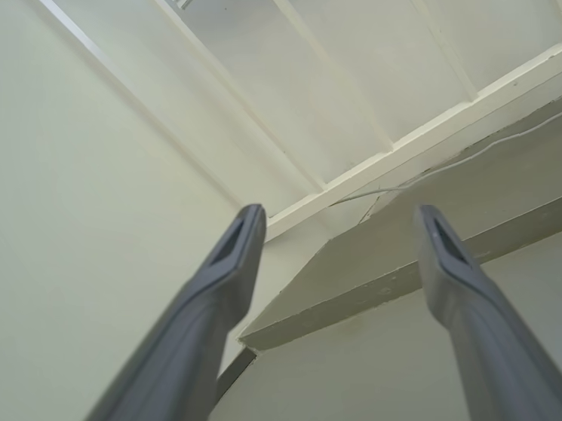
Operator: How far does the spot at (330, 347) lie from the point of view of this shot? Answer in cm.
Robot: About 85.0 cm from the camera.
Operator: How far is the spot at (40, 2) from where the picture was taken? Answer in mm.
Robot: Approximately 748 mm.
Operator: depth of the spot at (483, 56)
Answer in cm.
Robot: Its depth is about 80.4 cm.
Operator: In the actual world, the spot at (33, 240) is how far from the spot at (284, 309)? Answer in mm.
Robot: Close to 573 mm.
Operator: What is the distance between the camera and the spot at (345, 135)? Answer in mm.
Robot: 1008 mm from the camera.
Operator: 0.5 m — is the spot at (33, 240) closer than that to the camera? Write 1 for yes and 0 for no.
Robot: 0
